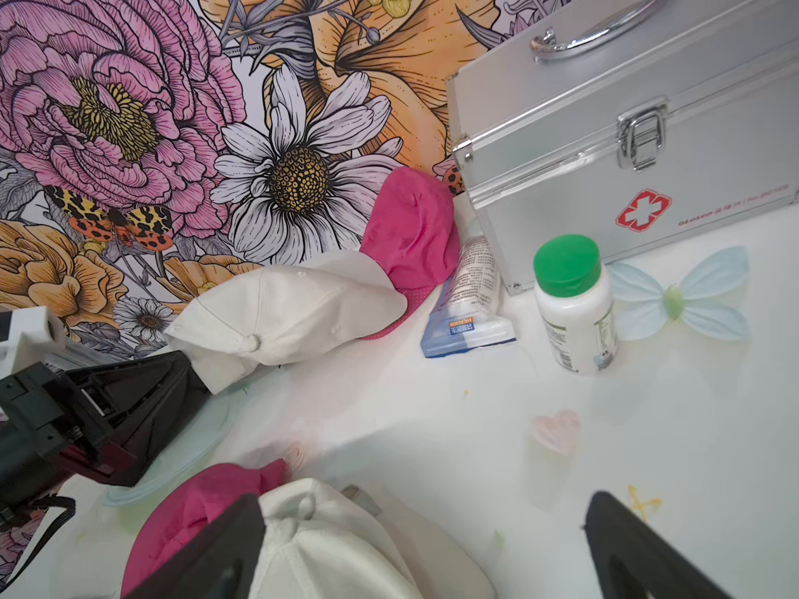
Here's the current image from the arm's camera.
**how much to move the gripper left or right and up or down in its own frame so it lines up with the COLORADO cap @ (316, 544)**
6.4 cm to the left, 11.2 cm down

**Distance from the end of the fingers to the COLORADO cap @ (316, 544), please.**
14.0 cm

